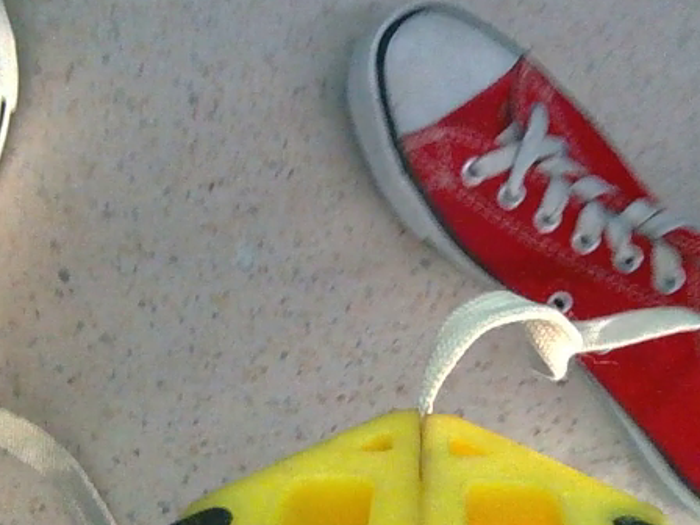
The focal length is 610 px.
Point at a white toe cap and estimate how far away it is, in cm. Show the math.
Pixel: (441, 58)
Edges: (409, 18), (465, 101)
Size in the image = sqrt((465 - 409)^2 + (101 - 18)^2) = 100 px
True size ≈ 3.9 cm
Distance from the camera = focal length * true size / size in the image = 610 * 3.9 / 100 = 23.8 cm
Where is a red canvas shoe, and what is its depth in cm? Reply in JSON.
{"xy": [486, 160], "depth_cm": 22.6}
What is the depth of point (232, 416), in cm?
21.8
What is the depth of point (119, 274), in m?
0.225
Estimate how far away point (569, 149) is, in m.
0.244
